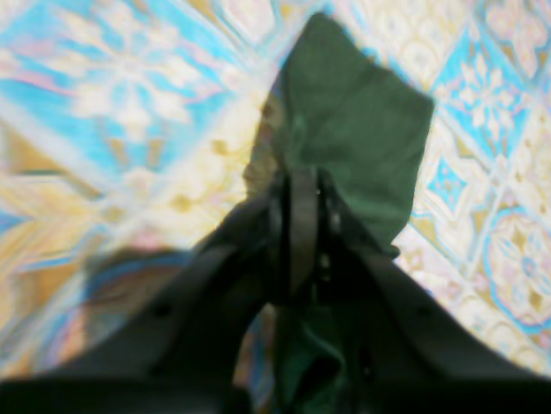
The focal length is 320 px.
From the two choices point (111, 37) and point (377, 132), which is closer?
point (111, 37)

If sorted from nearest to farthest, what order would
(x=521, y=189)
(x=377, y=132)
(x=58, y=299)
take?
(x=58, y=299) → (x=377, y=132) → (x=521, y=189)

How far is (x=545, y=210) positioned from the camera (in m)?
0.237

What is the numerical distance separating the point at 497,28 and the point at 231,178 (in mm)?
271

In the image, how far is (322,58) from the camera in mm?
174

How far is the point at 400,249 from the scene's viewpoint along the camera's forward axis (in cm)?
17.7

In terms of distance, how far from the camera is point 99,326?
128mm

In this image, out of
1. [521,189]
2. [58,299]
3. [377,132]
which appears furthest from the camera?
[521,189]

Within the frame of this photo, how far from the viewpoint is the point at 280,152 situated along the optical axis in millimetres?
164

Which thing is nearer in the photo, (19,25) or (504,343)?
(19,25)

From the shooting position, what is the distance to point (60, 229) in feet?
0.425

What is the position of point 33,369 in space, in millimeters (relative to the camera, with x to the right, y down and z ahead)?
(-87, 59, 120)

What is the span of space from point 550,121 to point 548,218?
0.091m

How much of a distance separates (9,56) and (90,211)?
0.068 metres

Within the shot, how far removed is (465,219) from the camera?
20.4 centimetres

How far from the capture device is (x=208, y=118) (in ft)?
0.511

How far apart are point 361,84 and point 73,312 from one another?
0.577 feet

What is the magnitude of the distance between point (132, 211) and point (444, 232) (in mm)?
179

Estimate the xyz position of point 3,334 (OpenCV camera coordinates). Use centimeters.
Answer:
(-9.7, 4.6, 11.9)

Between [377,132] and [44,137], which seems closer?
[44,137]

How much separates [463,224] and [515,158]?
0.087m

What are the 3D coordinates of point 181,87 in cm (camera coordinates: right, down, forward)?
(-4.4, -5.6, 15.3)

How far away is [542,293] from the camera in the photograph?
21.8 cm
